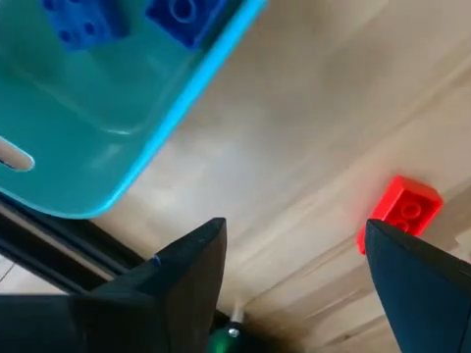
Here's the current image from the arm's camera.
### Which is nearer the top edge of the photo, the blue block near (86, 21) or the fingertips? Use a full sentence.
The blue block near (86, 21) is closer to the top edge than the fingertips.

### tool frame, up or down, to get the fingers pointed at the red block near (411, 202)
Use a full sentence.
For pointing at the red block near (411, 202), the required vertical shift in gripper coordinates is down.

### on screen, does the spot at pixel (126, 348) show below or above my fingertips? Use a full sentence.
In the frame, the spot at pixel (126, 348) is below the fingertips.

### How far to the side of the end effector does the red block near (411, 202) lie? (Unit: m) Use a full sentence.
In the left-right direction, the red block near (411, 202) is displaced from the claw by 0.087 metres right.

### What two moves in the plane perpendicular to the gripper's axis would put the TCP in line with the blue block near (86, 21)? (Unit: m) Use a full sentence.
The in-plane displacement from the gripper axis to the blue block near (86, 21) amounts to 0.114 metres left and 0.079 metres up.

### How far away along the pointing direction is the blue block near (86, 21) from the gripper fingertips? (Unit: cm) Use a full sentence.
The axial distance from the jaws to the blue block near (86, 21) is 9.8 centimetres.

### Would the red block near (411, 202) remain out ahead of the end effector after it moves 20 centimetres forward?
Nope

